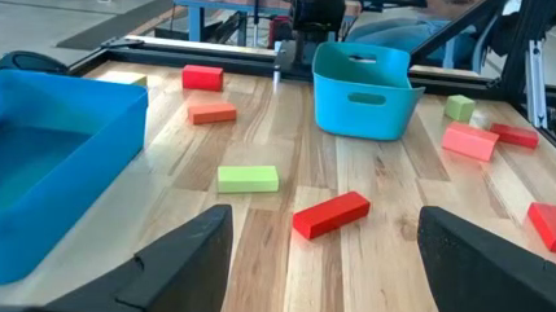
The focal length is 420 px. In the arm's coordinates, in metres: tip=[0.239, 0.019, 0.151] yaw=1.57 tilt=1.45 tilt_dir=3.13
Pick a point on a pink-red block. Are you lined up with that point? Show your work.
Pink-red block: pixel (337, 212)
Spot straight below the gripper: below the picture
Error right in the picture ≈ 0.038 m
Error up in the picture ≈ 0.230 m
Picture right, in the arm's axes = (cos(yaw), sin(yaw)) = (cos(1.57), sin(1.57)) = (0.001, 1.000)
Picture up, in the arm's axes = (-sin(yaw), cos(yaw)) = (-1.000, 0.001)
Move = error right · picture right + error up · picture up = 0.038 · (0.001, 1.000) + 0.230 · (-1.000, 0.001) = (-0.230, 0.038) m
Target = tip + move = (0.239, 0.019) + (-0.230, 0.038) = (0.009, 0.057) m
Distance to move = √((-0.230)² + 0.038²) = 0.233 m
Lined up (within 0.02 m)? 0.233 ≥ 0.02, so no
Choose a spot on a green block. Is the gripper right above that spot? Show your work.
Green block: pixel (239, 178)
Spot straight below the gripper: below the picture
Error right in the picture ≈ -0.058 m
Error up in the picture ≈ 0.280 m
Picture right, in the arm's axes = (cos(yaw), sin(yaw)) = (cos(1.57), sin(1.57)) = (0.001, 1.000)
Picture up, in the arm's axes = (-sin(yaw), cos(yaw)) = (-1.000, 0.001)
Move = error right · picture right + error up · picture up = -0.058 · (0.001, 1.000) + 0.280 · (-1.000, 0.001) = (-0.280, -0.058) m
Target = tip + move = (0.239, 0.019) + (-0.280, -0.058) = (-0.041, -0.039) m
Distance to move = √((-0.280)² + (-0.058)²) = 0.286 m
Lined up (within 0.02 m)? 0.286 ≥ 0.02, so no
